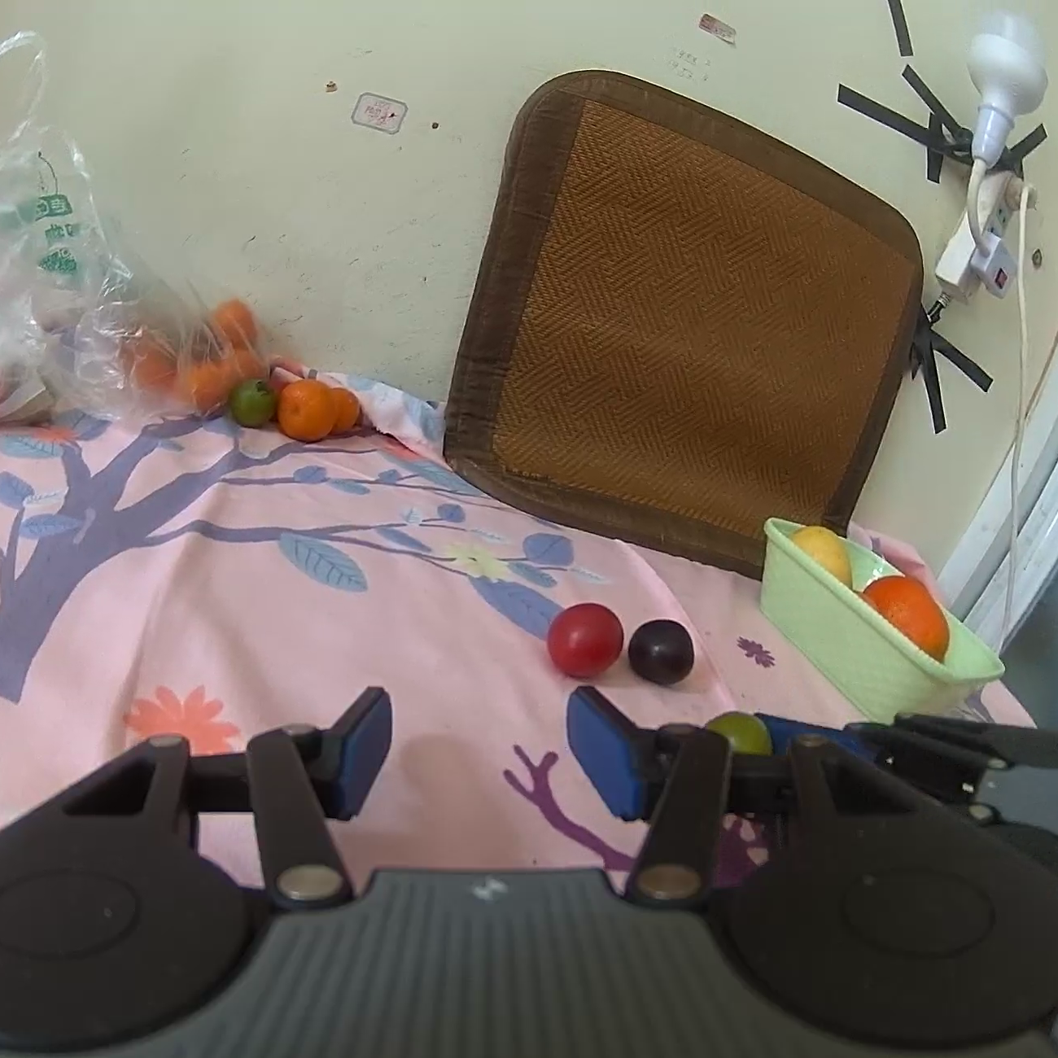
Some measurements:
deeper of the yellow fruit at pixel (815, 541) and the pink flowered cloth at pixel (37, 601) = the yellow fruit
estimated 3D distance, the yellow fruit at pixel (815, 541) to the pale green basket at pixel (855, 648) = 8cm
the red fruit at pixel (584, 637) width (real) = 3cm
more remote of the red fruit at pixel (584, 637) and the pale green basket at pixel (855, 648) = the pale green basket
